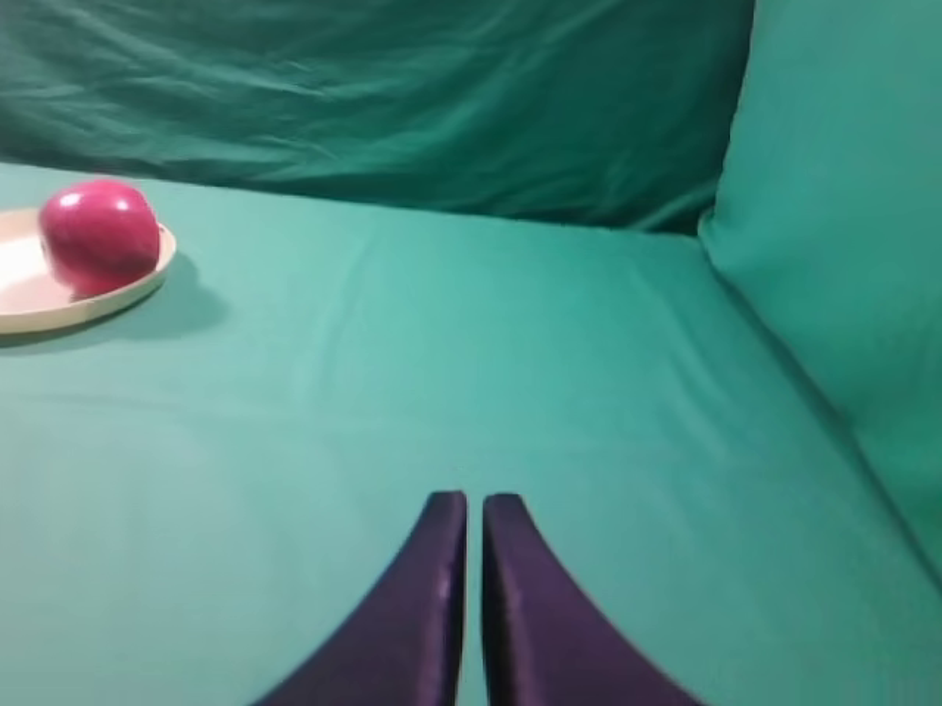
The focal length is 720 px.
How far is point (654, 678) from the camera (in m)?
0.070
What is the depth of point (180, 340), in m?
0.483
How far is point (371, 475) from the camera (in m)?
0.384
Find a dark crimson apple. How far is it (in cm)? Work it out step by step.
Location: (99, 228)
Edges: (83, 183), (118, 288)
Size in the image = sqrt((118 - 83)^2 + (288 - 183)^2) = 111 px
True size: about 7.3 cm
Depth = focal length * true size / size in the image = 720 * 7.3 / 111 = 47.4 cm
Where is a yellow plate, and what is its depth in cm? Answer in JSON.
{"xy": [37, 302], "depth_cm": 50.6}
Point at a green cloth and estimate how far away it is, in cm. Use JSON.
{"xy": [822, 228], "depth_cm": 47.9}
